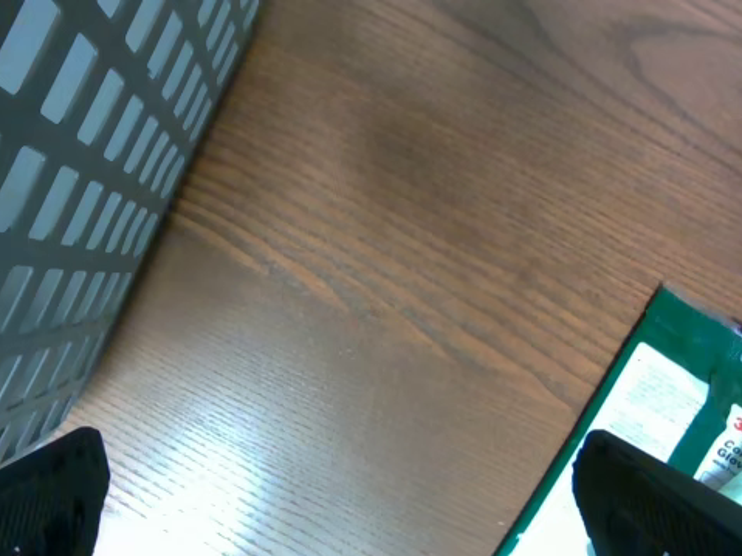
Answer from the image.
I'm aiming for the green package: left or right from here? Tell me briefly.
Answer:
The lateral correction needed for the green package is to the right.
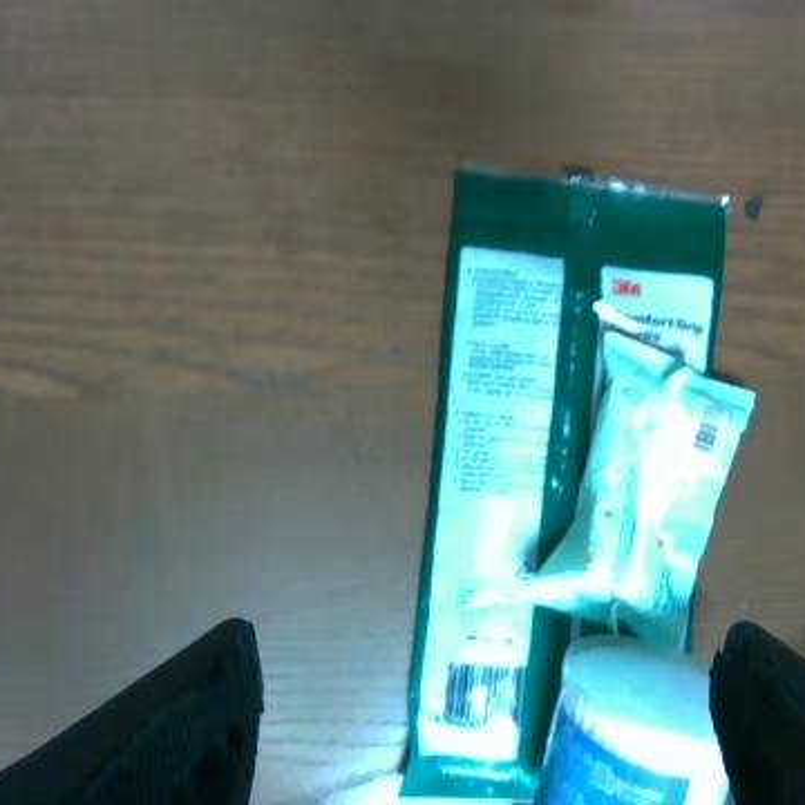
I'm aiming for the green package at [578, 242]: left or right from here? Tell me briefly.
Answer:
The lateral correction needed for the green package at [578, 242] is to the right.
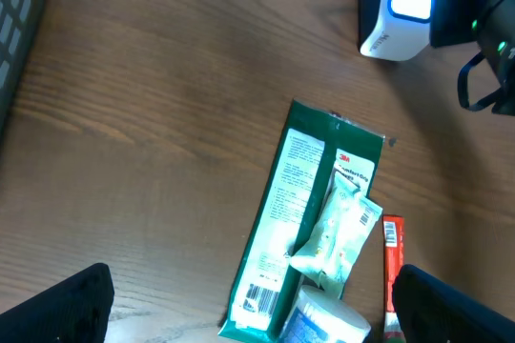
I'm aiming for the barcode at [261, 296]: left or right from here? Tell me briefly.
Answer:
The lateral correction needed for the barcode at [261, 296] is to the right.
